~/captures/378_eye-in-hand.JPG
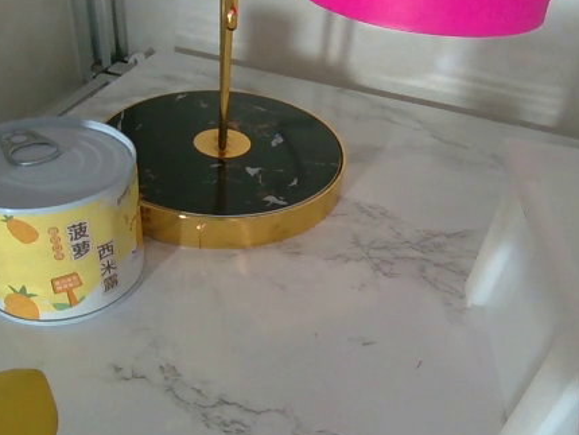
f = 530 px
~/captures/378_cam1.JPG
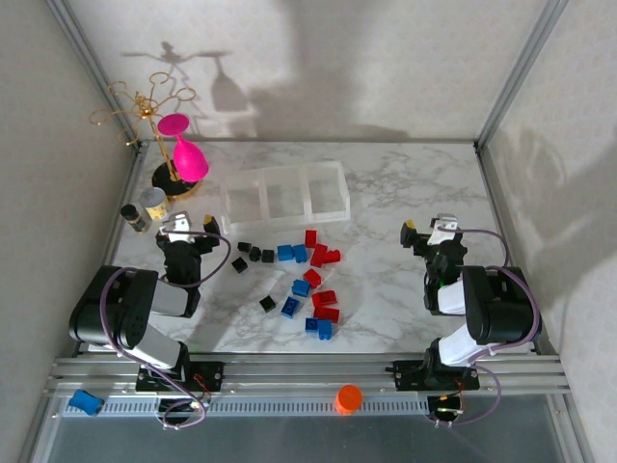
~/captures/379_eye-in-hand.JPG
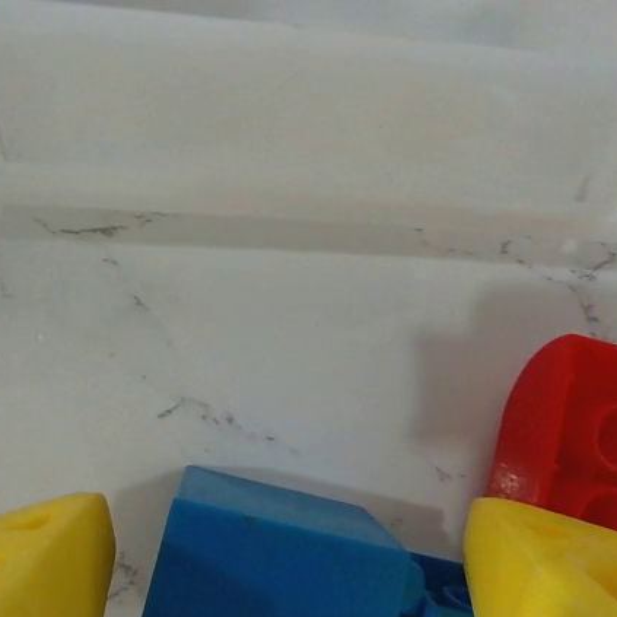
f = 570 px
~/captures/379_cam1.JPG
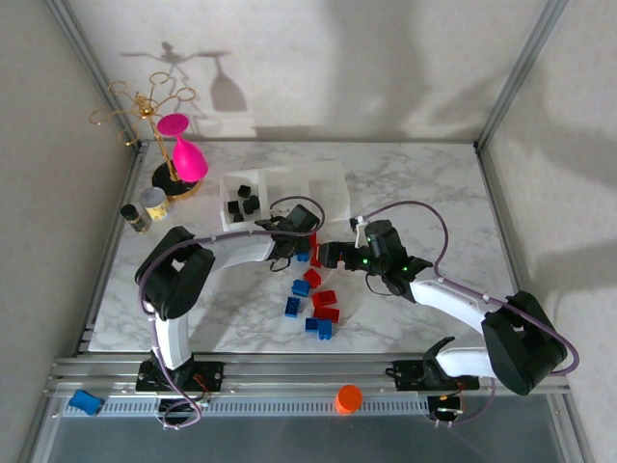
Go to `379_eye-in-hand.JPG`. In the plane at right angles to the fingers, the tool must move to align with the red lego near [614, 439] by 0.059 metres right and 0.007 metres up.
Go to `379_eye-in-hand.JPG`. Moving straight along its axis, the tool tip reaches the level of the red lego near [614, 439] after 0.015 metres.
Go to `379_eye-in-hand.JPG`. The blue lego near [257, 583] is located 0.012 metres from the end effector's fingertips.
